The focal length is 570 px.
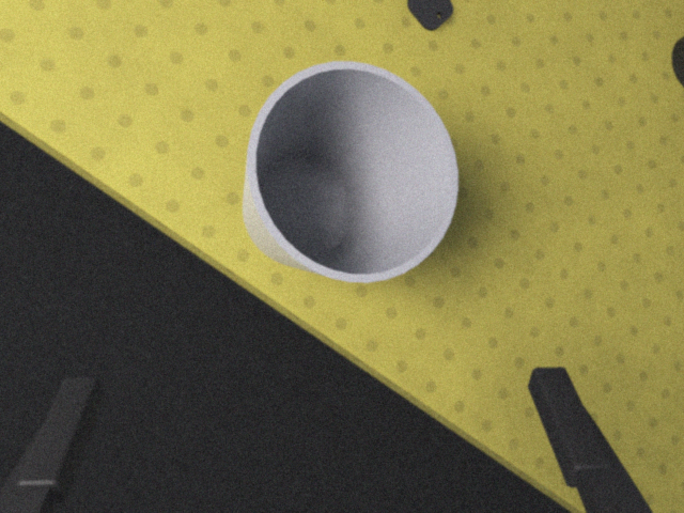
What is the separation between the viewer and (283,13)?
0.300 m

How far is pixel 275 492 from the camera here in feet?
3.935

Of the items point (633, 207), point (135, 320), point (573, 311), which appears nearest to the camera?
point (573, 311)

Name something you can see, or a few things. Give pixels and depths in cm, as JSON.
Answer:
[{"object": "cup", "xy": [348, 174], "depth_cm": 28.7}]

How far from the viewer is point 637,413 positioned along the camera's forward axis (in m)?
0.351

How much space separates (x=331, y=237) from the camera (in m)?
0.292

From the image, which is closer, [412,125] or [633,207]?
[412,125]

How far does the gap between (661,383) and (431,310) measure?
0.167m

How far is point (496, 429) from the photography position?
318 millimetres

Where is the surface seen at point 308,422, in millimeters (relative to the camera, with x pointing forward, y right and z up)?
(1237, -73, -361)

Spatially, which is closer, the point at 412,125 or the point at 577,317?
the point at 412,125

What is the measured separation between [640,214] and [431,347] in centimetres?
17.3

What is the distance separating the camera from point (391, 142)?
0.249 metres

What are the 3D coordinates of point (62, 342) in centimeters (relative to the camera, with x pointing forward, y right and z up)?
(109.5, -53.9, -16.6)

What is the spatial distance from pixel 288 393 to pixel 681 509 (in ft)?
3.095

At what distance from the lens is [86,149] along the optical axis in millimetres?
262

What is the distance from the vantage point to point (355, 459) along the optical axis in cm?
126.4

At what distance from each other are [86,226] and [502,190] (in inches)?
39.27
